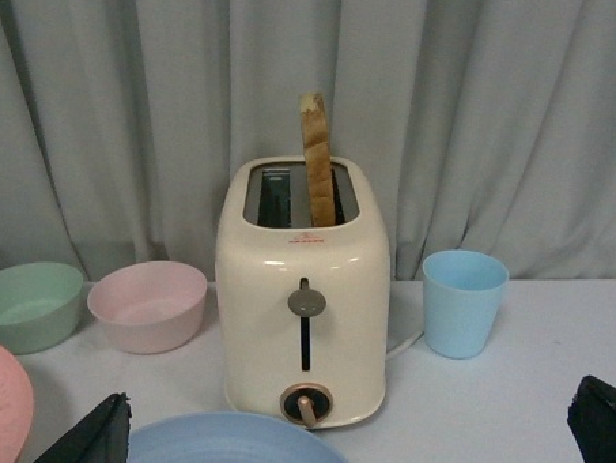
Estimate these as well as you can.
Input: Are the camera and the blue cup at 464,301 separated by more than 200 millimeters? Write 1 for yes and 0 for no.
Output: 1
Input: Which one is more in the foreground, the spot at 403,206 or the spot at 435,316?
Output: the spot at 435,316
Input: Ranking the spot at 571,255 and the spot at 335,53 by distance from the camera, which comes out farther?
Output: the spot at 571,255
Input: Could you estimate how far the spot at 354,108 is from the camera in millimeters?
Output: 505 millimeters
